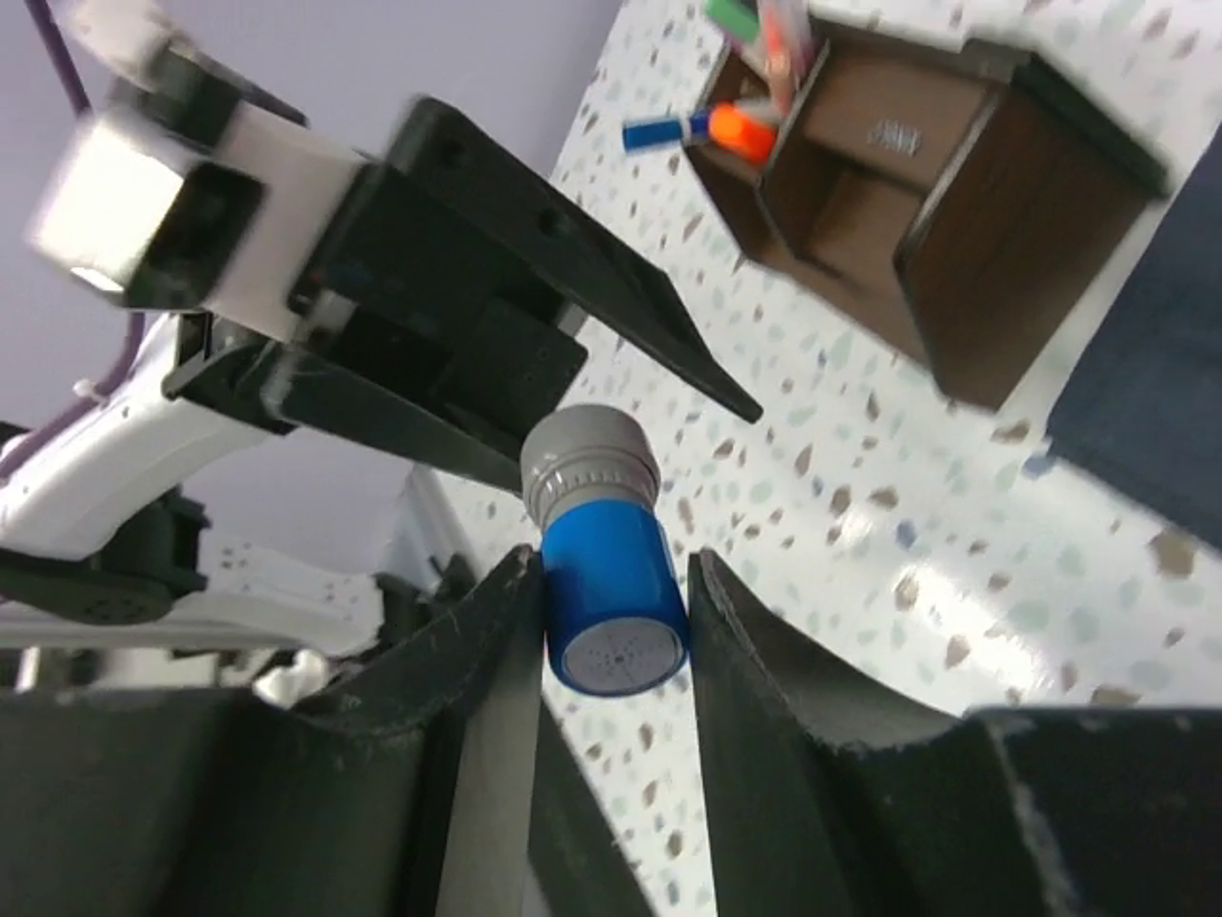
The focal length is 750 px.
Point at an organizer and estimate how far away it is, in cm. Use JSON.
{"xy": [948, 191], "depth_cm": 29.2}
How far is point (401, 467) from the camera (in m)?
0.99
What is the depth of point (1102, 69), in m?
0.38
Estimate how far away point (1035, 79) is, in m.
0.27
